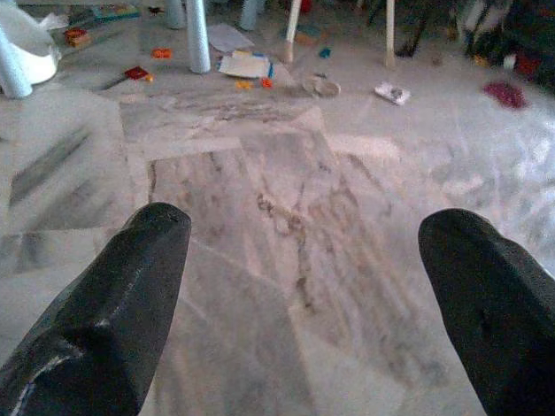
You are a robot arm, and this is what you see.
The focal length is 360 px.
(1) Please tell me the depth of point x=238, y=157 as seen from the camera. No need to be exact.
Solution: 1.16 metres.
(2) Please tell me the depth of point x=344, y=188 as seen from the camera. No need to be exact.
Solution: 1.12 metres.
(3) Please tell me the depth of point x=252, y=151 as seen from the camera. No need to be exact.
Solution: 1.18 metres.
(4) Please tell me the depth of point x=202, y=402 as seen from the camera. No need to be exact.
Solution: 0.71 metres.
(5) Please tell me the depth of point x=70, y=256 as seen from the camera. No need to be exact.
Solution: 0.87 metres.
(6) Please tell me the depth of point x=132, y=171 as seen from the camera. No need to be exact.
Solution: 1.06 metres.
